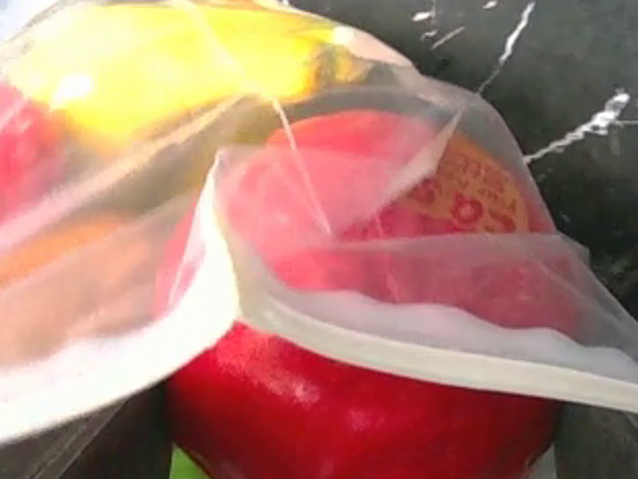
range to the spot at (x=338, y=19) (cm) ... 23.1
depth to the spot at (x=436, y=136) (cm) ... 13.9
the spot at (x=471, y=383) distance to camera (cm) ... 10.9
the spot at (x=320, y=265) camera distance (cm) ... 11.8
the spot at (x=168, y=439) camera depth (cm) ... 14.0
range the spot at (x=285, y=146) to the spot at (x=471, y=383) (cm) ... 4.9
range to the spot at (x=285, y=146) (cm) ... 13.6
